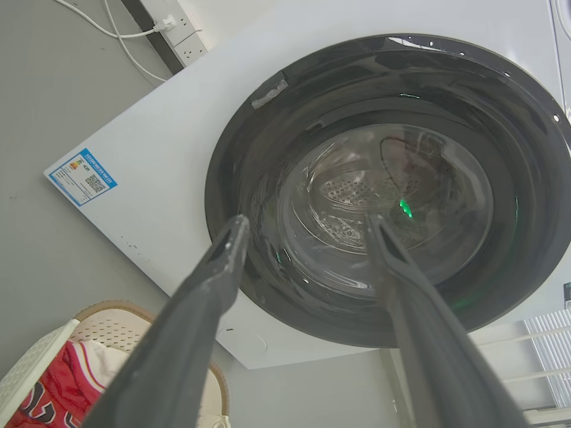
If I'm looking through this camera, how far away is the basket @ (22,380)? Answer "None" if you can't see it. I'd say 319 millimeters.
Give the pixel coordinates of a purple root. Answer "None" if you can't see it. None
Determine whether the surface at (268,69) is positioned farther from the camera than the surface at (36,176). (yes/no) No
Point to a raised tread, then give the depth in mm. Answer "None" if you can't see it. None
